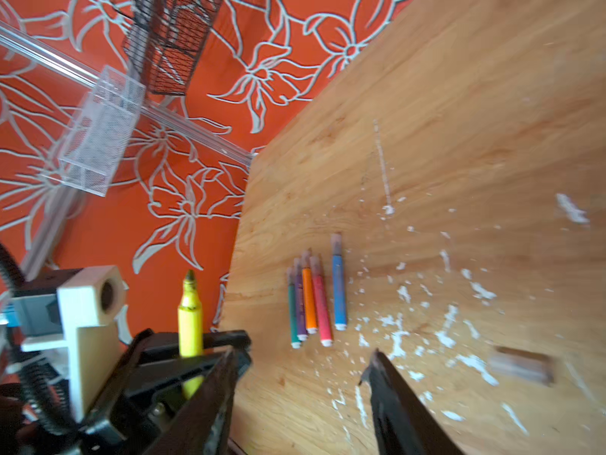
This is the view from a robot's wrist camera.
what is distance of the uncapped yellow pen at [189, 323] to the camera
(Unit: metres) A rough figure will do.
About 0.18 m from the camera.

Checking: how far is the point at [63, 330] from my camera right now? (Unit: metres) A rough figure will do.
The depth is 0.16 m.

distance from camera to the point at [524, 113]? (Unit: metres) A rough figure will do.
The point at [524, 113] sits about 0.25 m away.

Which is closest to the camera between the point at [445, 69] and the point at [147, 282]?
The closer one is the point at [445, 69].

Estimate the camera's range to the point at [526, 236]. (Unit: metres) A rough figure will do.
The point at [526, 236] sits about 0.22 m away.

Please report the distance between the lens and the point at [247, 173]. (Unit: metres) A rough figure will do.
Roughly 0.94 m.

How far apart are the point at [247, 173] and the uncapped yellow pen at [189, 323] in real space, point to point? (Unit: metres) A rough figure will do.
roughly 0.81 m

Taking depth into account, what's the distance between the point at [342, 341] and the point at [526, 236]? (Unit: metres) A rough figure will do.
Best guess: 0.23 m.

